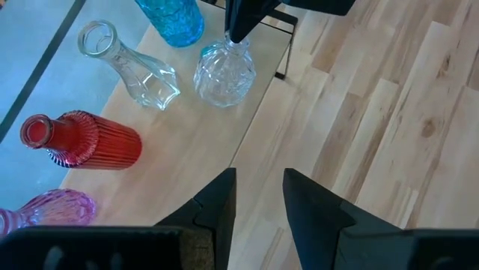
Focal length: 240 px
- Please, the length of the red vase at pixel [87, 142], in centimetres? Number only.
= 12.7
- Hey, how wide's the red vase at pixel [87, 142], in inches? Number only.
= 2.2
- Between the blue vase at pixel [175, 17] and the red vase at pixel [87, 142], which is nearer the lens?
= red vase
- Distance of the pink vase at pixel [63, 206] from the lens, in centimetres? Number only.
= 26.4
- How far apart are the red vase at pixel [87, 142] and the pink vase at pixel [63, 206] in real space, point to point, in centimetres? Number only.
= 9.0
